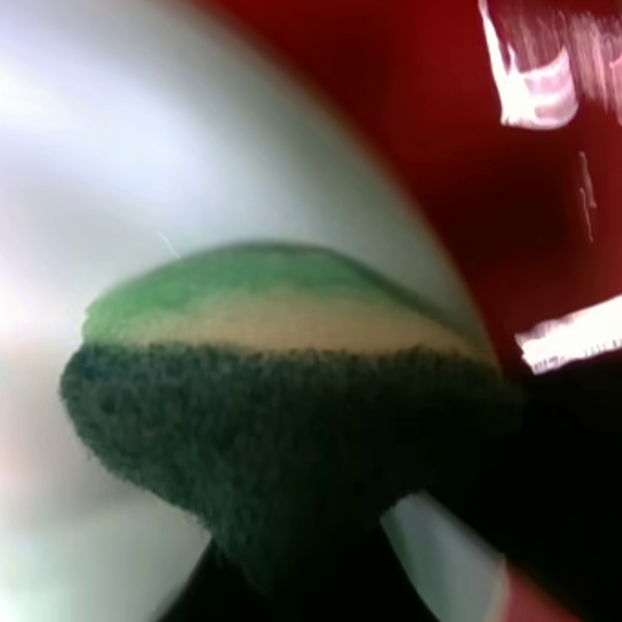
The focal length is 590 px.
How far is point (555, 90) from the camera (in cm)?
9.1
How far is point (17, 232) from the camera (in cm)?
7.0
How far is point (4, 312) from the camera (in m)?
0.073
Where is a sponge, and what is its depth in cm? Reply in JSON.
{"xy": [278, 391], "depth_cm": 6.5}
